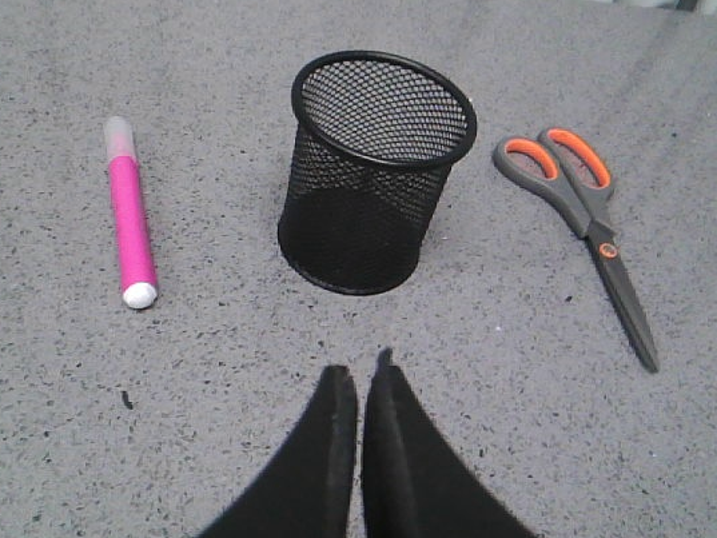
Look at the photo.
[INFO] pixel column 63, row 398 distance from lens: 284 millimetres.
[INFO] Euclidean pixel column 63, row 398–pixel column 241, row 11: 348 millimetres.
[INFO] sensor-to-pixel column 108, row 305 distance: 318 millimetres.
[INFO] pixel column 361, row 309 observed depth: 346 millimetres.
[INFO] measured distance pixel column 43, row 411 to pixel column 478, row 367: 200 millimetres.
